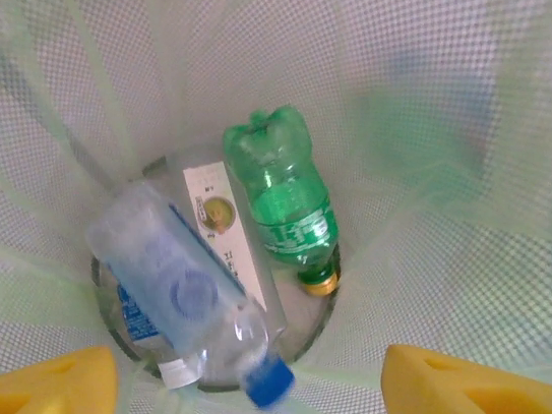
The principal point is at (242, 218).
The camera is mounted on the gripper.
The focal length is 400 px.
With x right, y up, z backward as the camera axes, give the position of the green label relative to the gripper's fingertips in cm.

(3.5, 2.0, -19.7)

